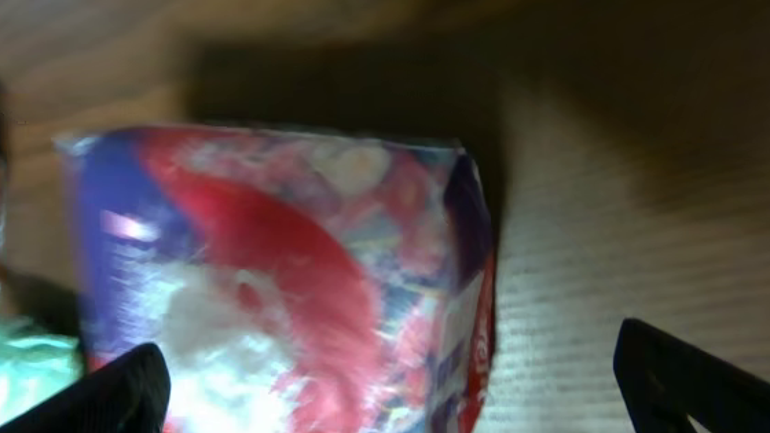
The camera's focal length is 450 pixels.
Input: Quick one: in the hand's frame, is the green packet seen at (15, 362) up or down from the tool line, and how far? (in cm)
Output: Move 8.6 cm down.
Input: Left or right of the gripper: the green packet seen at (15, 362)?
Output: From what I can see, left.
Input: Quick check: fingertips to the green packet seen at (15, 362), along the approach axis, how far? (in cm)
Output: Roughly 9.0 cm.
